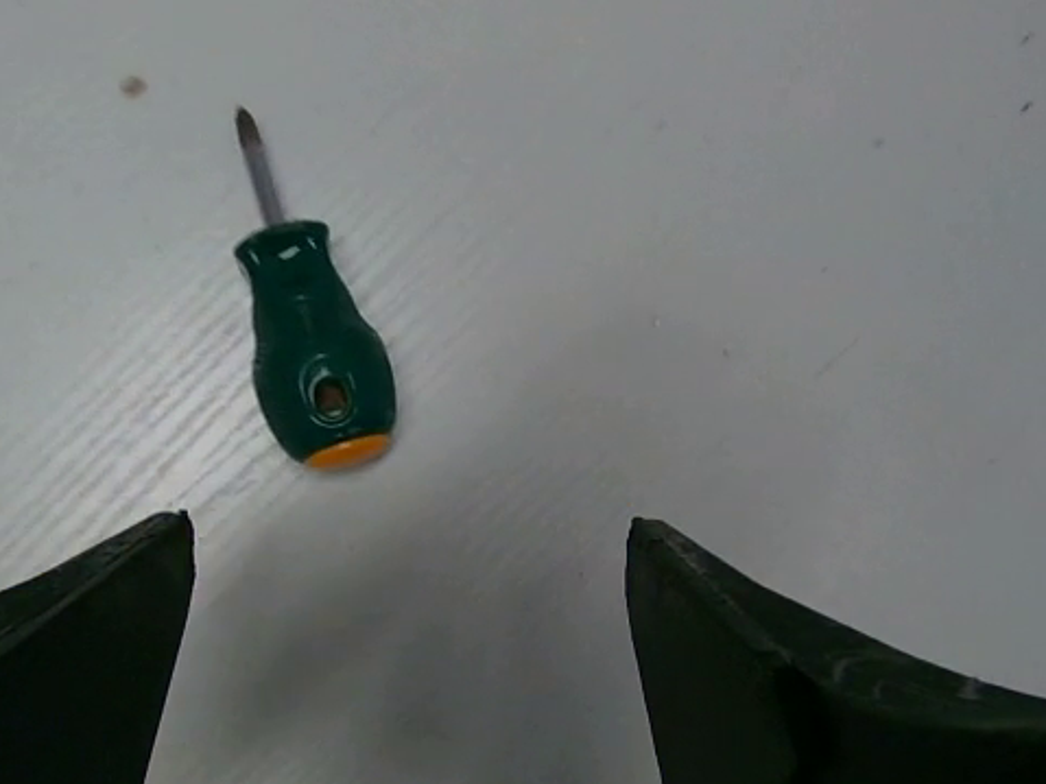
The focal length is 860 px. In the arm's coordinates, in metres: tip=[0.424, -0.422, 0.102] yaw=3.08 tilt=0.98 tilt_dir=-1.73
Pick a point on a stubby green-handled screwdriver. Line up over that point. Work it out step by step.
Stubby green-handled screwdriver: pixel (324, 376)
Going straight down, the gripper lands at: (373, 529)
Offset right in the picture ≈ -0.014 m
Offset up in the picture ≈ 0.035 m
Picture right, in the arm's axes = (cos(yaw), sin(yaw)) = (cos(3.08), sin(3.08)) = (-0.998, 0.062)
Picture up, in the arm's axes = (-sin(yaw), cos(yaw)) = (-0.062, -0.998)
Move = offset right × picture right + offset up × picture up = -0.014 × (-0.998, 0.062) + 0.035 × (-0.062, -0.998) = (0.012, -0.036) m
Target = tip + move = (0.424, -0.422) + (0.012, -0.036) = (0.436, -0.458) m
Distance to move = √(0.012² + (-0.036)²) = 0.038 m
Lined up already (within 0.02 m)? 0.038 ≥ 0.02, so no
